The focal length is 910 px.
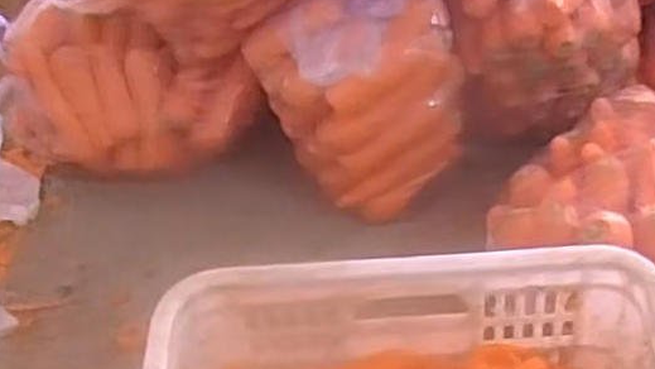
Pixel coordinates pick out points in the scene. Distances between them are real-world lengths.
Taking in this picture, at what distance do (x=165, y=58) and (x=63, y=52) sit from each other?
0.134m

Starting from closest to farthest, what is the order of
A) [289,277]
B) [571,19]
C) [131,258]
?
[289,277], [571,19], [131,258]

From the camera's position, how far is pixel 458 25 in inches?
45.83

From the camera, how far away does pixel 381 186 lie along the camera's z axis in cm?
115.5

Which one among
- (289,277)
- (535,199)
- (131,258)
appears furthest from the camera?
(131,258)

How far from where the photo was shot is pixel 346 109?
108.2cm

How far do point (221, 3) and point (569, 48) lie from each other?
438 millimetres

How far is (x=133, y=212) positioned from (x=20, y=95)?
0.222 meters

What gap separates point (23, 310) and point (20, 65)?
32.7 centimetres

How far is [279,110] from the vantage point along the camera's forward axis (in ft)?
3.790

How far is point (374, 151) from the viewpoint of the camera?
1.115 metres

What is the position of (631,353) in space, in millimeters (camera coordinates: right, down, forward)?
(266, 148, 783)

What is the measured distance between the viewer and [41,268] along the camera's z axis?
49.16 inches

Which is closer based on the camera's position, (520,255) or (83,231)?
(520,255)

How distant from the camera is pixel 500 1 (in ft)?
3.748

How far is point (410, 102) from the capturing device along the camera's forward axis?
109.9 centimetres

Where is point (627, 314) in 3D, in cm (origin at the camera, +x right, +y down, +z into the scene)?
(26.1, 11.3, 77.9)

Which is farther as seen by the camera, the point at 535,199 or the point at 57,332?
the point at 57,332

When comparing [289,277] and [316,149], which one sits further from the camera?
[316,149]

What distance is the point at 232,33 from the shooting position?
3.706 feet

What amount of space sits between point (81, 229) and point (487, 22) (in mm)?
624

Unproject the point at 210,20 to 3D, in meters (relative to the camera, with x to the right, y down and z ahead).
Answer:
(-0.142, -0.198, 1.115)

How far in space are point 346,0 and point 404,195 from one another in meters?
0.261
